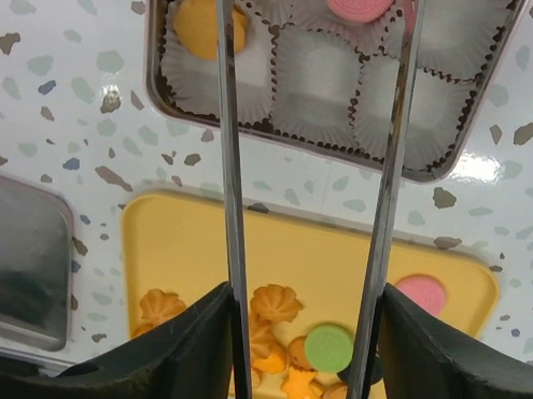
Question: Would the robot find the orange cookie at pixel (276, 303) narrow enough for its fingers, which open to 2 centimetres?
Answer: No

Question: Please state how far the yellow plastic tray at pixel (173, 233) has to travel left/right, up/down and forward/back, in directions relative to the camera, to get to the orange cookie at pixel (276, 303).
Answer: Right: 8.3 centimetres / down: 6.0 centimetres / forward: 1.5 centimetres

